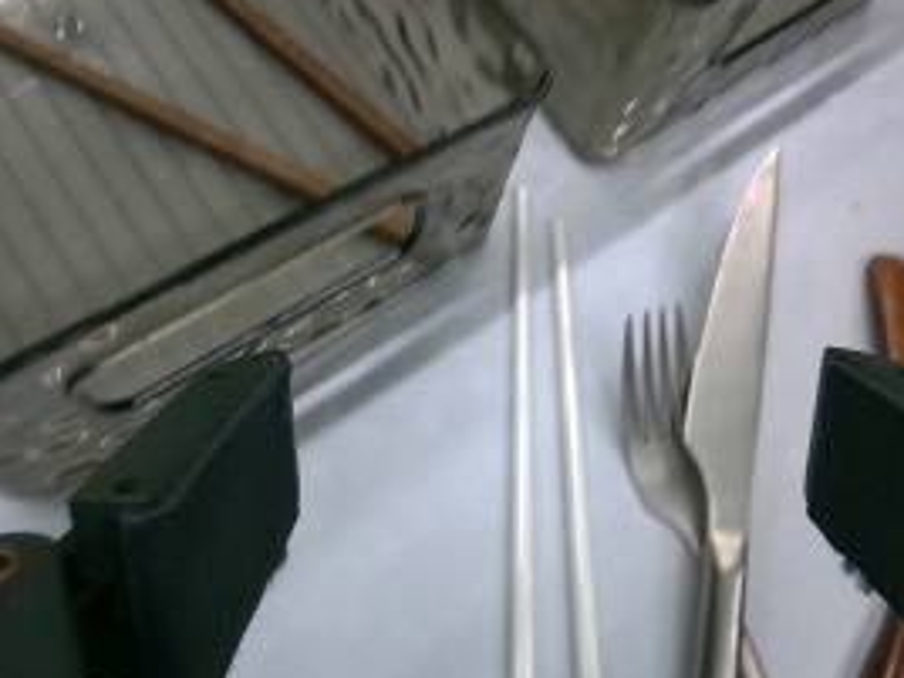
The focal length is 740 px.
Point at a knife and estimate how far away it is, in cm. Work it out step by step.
Position in the image: (726, 382)
Edge pixels: (687, 444), (754, 449)
Size in pixels = √((754 − 687)² + (449 − 444)²) = 67 px
Actual size ≈ 1.9 cm
Depth = focal length × actual size ÷ size in pixels = 740 × 1.9 ÷ 67 = 21.0 cm
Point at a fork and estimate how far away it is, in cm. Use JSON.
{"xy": [666, 480], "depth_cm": 21.2}
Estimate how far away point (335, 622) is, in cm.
18.9
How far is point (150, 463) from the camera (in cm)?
7.1
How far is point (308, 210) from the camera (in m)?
0.140
